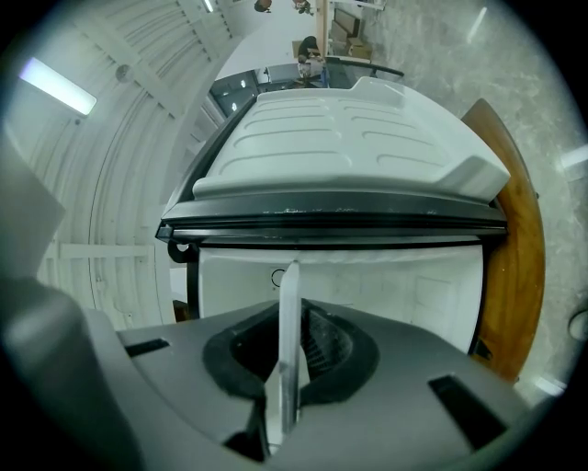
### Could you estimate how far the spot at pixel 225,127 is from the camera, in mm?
202 millimeters

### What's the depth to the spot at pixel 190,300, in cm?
15.5 centimeters

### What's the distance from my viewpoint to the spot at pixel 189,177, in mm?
147 millimeters

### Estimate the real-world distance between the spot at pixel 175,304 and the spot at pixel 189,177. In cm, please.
218.3 centimeters

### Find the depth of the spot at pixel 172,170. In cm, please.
125.8 centimeters

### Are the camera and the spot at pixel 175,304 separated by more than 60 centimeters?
Yes

